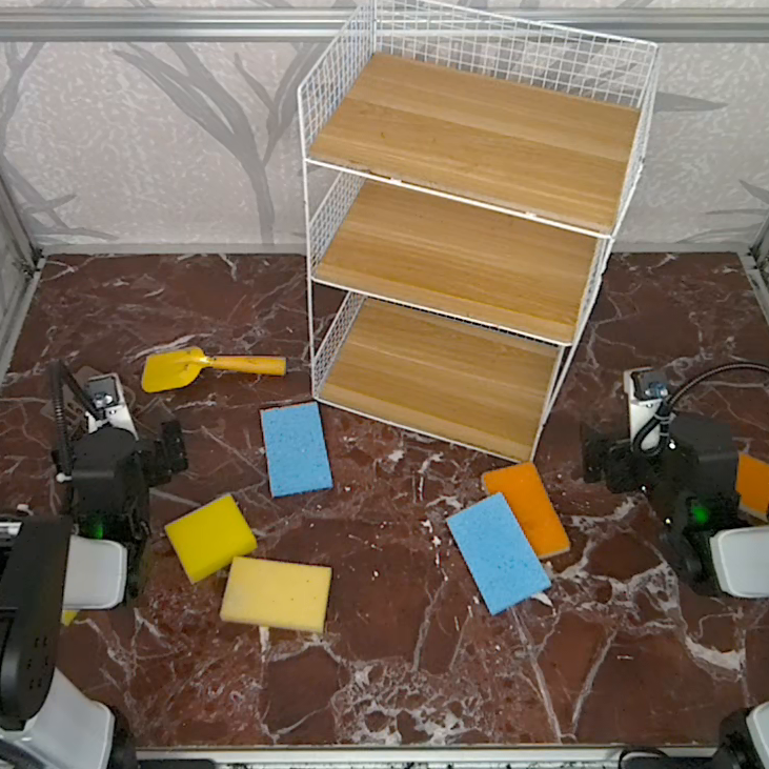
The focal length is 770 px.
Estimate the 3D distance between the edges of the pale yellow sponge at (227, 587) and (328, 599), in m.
0.118
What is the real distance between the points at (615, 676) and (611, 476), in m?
0.214
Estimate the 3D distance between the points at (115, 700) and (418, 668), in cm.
32.4
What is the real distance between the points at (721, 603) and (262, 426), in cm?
58.5
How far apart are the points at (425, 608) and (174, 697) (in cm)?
28.7
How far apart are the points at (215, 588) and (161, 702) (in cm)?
12.6
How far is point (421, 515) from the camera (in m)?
0.950
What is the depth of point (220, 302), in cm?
117.7
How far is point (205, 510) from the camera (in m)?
0.930
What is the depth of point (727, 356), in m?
1.111
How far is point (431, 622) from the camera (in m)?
0.871
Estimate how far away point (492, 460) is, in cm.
100.0
